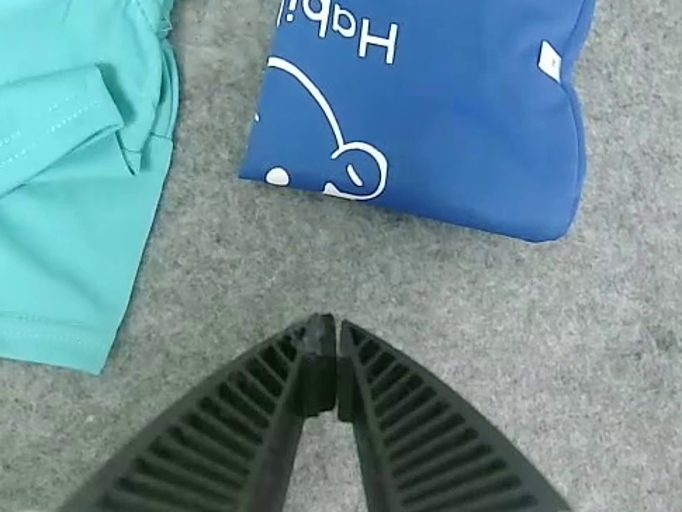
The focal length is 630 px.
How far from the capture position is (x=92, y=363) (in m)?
0.264

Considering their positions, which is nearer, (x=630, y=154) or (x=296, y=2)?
(x=296, y=2)

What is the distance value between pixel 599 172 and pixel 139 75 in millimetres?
234

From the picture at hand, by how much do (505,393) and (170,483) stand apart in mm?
244

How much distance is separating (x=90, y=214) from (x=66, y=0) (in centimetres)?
9.2

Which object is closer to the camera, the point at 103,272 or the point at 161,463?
the point at 161,463

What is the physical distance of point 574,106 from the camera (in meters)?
0.296

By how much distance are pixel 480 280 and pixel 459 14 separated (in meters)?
0.128

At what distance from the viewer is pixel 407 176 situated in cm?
27.8

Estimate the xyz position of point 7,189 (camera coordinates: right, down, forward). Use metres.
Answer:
(-0.133, -0.027, 0.263)

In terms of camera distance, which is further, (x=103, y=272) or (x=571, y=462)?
(x=571, y=462)

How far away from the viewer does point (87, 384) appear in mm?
264

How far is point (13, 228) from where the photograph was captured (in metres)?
0.262

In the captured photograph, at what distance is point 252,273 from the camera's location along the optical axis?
0.930 feet

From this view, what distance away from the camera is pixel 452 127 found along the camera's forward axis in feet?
0.936

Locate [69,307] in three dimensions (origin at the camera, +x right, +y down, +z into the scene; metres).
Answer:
(-0.109, 0.020, 0.264)

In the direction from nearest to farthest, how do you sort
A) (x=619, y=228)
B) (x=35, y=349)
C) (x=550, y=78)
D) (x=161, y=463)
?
(x=161, y=463), (x=35, y=349), (x=550, y=78), (x=619, y=228)

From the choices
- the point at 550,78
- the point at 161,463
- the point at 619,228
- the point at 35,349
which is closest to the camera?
the point at 161,463

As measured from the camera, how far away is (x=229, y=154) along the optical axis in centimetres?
28.5

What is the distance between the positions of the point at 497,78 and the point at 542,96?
23 millimetres

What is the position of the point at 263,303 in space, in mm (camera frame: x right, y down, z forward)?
(-34, 21, 283)

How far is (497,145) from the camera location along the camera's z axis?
11.28 inches

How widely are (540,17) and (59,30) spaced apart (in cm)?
21.7
